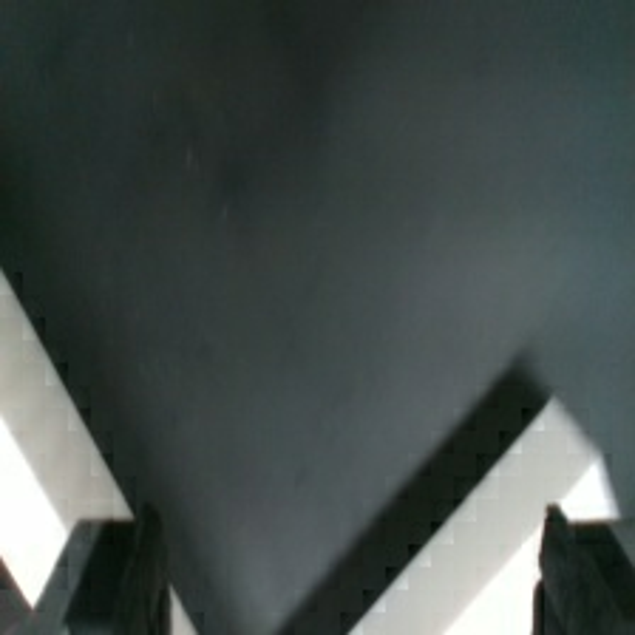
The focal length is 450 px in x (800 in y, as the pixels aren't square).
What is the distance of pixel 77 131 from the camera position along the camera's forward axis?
0.497ft

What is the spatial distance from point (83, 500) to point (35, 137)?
7.2 cm

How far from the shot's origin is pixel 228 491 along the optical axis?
6.96 inches

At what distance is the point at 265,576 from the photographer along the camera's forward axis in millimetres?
184

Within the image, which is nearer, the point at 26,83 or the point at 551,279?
the point at 26,83

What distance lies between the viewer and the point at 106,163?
15.4 cm

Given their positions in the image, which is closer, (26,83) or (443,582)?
(26,83)

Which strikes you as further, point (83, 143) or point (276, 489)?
point (276, 489)

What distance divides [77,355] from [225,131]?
0.07m

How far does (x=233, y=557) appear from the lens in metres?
0.18

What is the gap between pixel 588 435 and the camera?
18.7 cm

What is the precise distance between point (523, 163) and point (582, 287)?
0.04m

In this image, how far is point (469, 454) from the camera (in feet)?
0.60

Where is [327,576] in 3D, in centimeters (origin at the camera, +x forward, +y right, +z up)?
(18.7, 0.2, -6.2)

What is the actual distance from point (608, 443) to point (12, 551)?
228mm

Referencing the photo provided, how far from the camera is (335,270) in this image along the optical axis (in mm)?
166

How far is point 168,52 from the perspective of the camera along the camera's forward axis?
0.15 metres

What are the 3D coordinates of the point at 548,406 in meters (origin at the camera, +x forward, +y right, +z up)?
(0.181, 0.091, -0.021)

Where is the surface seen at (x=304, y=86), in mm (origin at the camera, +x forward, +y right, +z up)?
(155, -6, 44)

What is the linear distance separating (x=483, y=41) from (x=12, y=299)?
0.17 meters
